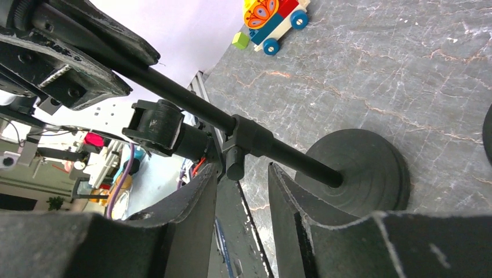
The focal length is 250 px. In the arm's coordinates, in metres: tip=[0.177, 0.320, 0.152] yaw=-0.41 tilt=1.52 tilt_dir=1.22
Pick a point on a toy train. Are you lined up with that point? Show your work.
Toy train: pixel (272, 15)
Going straight down, the gripper lands at: (358, 217)
Error right in the picture ~ -0.032 m
Error up in the picture ~ 0.319 m
Picture right, in the arm's axes = (cos(yaw), sin(yaw)) = (cos(-0.41), sin(-0.41)) = (0.917, -0.399)
Picture up, in the arm's axes = (-sin(yaw), cos(yaw)) = (0.399, 0.917)
Move = error right * picture right + error up * picture up = -0.032 * (0.917, -0.399) + 0.319 * (0.399, 0.917) = (0.098, 0.305) m
Goal = tip + move = (0.177, 0.320) + (0.098, 0.305) = (0.275, 0.625) m
Distance to move = sqrt(0.098**2 + 0.305**2) = 0.320 m
Lined up (within 0.02 m)? 0.320 >= 0.02, so no
